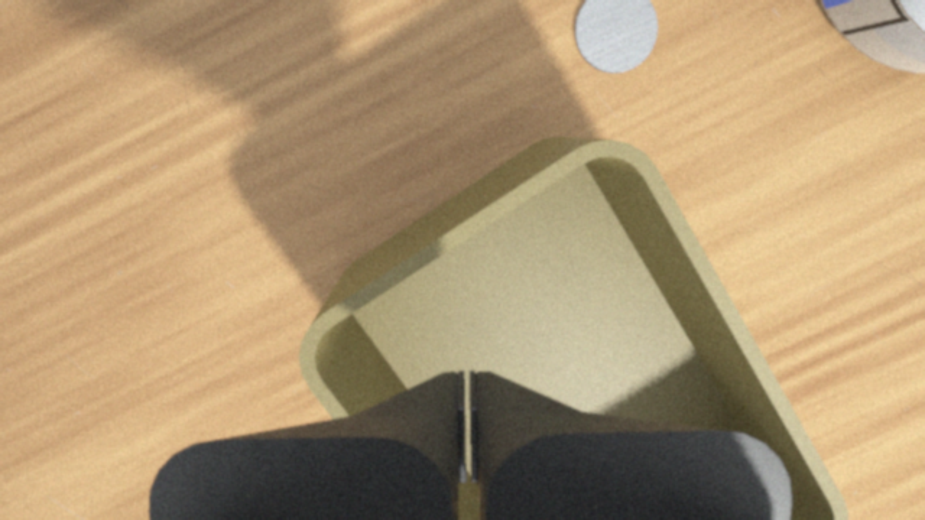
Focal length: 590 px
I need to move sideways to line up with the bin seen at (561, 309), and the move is 3.1 cm to the right.
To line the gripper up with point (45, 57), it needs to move 12.3 cm to the left.
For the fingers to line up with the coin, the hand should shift 4.5 cm to the right.
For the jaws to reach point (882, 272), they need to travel 14.1 cm to the right, 1.1 cm up and 8.1 cm forward.
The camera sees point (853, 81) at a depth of 18.6 cm.
